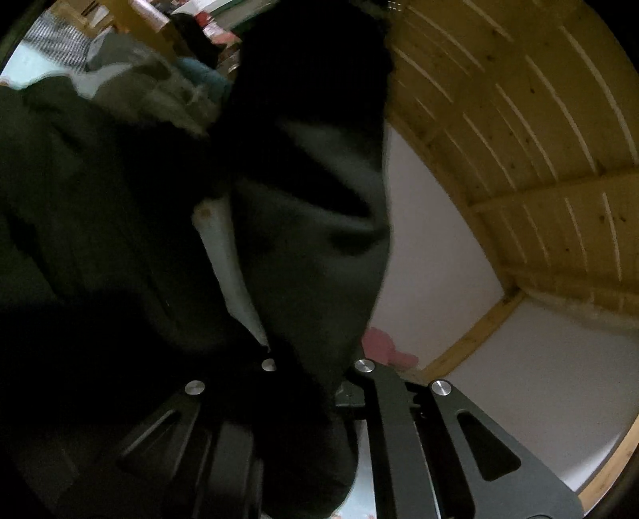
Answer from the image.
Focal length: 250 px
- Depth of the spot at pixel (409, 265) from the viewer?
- The depth is 119.7 centimeters.
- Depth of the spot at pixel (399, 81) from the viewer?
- The depth is 78.9 centimeters.
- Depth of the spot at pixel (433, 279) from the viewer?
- The depth is 120.6 centimeters.
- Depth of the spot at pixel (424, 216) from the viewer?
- The depth is 114.9 centimeters.
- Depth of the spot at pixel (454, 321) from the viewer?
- The depth is 123.8 centimeters.
